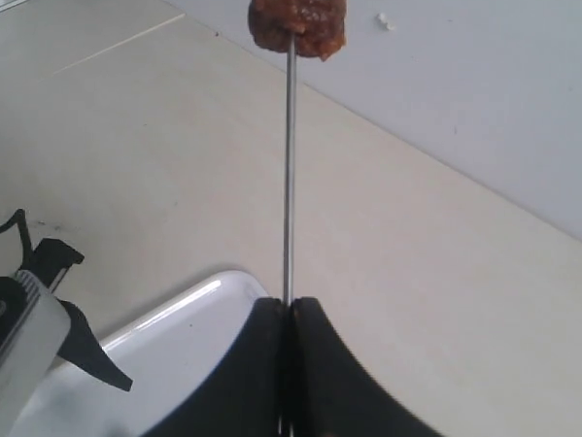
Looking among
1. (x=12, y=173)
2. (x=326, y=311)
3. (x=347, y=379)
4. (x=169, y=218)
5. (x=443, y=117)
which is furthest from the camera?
(x=12, y=173)

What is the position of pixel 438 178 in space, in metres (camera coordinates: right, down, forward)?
(0.145, -0.040, 0.472)

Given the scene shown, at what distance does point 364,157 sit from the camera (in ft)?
1.680

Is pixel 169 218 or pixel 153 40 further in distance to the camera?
pixel 153 40

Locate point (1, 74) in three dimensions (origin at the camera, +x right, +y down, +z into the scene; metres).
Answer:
(-0.509, -0.254, 0.833)

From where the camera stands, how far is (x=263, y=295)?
1.305 ft

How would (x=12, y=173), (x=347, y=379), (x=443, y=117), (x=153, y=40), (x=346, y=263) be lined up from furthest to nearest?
1. (x=153, y=40)
2. (x=12, y=173)
3. (x=443, y=117)
4. (x=346, y=263)
5. (x=347, y=379)

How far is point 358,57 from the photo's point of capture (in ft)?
1.694

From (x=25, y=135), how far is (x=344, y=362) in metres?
0.711

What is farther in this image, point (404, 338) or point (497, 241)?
point (497, 241)

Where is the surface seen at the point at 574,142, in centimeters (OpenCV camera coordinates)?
(20.5, -5.5, 35.0)

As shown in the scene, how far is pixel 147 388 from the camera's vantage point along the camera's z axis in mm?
365

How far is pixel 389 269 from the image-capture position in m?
0.405

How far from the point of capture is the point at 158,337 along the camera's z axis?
0.395m

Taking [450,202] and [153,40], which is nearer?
[450,202]

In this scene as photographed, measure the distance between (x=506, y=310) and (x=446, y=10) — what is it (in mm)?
239

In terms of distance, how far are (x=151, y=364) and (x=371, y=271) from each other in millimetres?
192

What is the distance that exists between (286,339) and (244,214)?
382 mm

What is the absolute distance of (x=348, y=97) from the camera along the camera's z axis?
0.571 metres

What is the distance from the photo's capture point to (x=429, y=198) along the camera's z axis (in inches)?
17.87

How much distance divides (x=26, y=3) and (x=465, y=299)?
46.19 inches

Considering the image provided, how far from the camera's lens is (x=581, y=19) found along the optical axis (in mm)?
297

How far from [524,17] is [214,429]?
355mm
